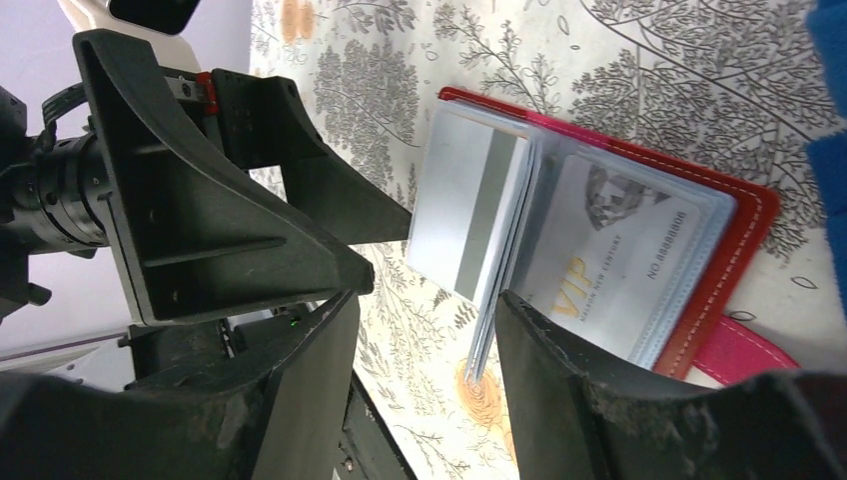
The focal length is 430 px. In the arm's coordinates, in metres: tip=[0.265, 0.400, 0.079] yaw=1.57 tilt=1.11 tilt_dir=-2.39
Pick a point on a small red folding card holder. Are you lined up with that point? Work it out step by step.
Small red folding card holder: pixel (757, 207)
Spot straight below the gripper: (539, 274)
Error right in the image ~ 0.072 m
Error up in the image ~ 0.031 m
Image right, in the arm's axes = (cos(yaw), sin(yaw)) = (cos(1.57), sin(1.57)) = (0.001, 1.000)
Image up, in the arm's axes = (-sin(yaw), cos(yaw)) = (-1.000, 0.001)
Move = error right * image right + error up * image up = 0.072 * (0.001, 1.000) + 0.031 * (-1.000, 0.001) = (-0.031, 0.072) m
New position = tip + move = (0.265, 0.400) + (-0.031, 0.072) = (0.234, 0.472) m
Distance to move = sqrt((-0.031)**2 + 0.072**2) = 0.078 m
Lined up (within 0.02 m)? 0.078 >= 0.02, so no
